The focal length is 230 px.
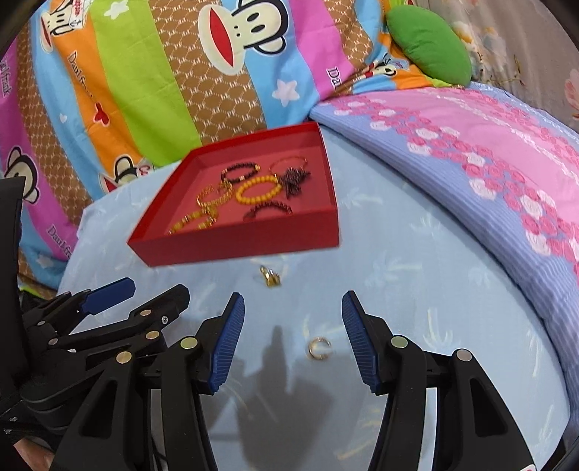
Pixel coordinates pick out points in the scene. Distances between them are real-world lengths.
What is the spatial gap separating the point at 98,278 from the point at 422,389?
0.41 meters

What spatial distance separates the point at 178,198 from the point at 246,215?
146 millimetres

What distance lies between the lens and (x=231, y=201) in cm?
31.7

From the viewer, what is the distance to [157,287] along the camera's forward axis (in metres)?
0.23

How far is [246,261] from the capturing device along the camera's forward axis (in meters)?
0.23

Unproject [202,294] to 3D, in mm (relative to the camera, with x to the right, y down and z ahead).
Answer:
(-87, 58, 216)

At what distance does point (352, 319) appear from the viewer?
0.329ft

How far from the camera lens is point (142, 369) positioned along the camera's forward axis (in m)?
0.06

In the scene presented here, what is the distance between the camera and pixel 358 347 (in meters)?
0.09

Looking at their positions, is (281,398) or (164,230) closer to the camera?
(281,398)

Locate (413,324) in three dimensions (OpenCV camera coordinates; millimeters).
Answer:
(96, 69, 152)

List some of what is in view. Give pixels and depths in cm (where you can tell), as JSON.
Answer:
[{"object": "small gold ring", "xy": [271, 278]}, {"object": "green cushion", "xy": [429, 46]}, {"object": "silver open ring", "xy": [319, 348]}, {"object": "red tray", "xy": [235, 242], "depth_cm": 21.8}, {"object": "striped monkey-print pillow", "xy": [161, 65], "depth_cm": 31.8}]

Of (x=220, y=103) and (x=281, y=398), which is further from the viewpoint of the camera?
(x=220, y=103)

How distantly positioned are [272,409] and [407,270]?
0.16m

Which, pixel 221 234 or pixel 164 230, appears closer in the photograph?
pixel 221 234

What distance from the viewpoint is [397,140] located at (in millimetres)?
284

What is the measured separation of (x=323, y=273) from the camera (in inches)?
8.12

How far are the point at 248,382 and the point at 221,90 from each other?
470 millimetres
